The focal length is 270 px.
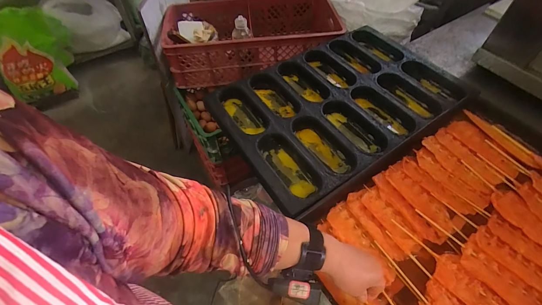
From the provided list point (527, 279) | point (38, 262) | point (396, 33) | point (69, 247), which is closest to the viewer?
point (38, 262)

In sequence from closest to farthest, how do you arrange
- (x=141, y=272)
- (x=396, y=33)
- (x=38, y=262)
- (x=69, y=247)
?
(x=38, y=262) < (x=69, y=247) < (x=141, y=272) < (x=396, y=33)

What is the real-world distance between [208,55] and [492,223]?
887mm

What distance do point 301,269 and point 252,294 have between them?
2.067 feet

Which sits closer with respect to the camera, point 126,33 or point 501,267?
point 501,267

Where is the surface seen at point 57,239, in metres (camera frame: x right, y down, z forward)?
(-0.115, 0.047, 0.145)

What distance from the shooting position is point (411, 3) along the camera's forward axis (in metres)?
1.000

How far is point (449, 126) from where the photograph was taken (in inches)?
25.61

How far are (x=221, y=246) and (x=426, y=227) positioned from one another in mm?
406

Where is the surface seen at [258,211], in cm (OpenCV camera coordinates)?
(-1.6, 7.5, 34.3)

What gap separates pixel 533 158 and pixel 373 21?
665 mm

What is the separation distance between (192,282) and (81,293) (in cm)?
117.2

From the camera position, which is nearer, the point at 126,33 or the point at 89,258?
the point at 89,258

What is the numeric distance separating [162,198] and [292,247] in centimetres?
18.2

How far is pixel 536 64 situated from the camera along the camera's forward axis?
73.3 cm

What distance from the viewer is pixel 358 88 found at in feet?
2.367

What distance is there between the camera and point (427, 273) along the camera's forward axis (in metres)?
0.474

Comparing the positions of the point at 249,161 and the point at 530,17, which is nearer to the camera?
the point at 249,161

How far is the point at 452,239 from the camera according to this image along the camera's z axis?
499mm

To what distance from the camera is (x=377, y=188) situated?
55.6cm

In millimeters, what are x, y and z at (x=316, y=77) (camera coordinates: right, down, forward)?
(124, -205, 738)

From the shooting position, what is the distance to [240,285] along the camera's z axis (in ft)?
2.957

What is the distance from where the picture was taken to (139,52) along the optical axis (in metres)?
1.761
